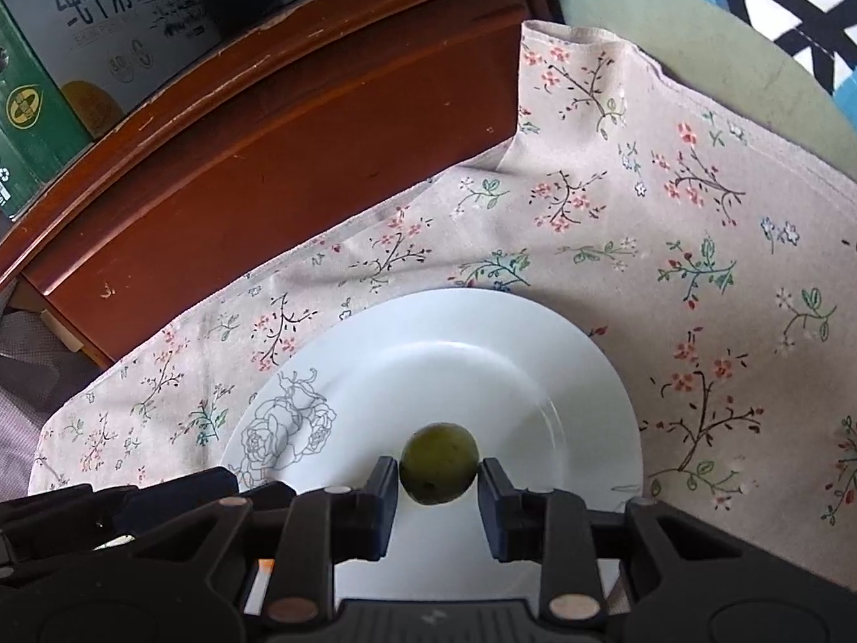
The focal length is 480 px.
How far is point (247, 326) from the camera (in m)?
0.315
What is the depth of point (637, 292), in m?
0.221
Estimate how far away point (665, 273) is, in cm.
21.7
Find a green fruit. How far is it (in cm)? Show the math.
Position in the image: (440, 465)
Edges: (439, 423), (439, 504)
Apparent size = 504 - 423 = 81 px
Actual size ≈ 2.5 cm
Depth = focal length · actual size / apparent size = 480 · 2.5 / 81 = 14.8 cm
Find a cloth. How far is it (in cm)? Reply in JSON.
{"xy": [761, 310], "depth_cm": 18.1}
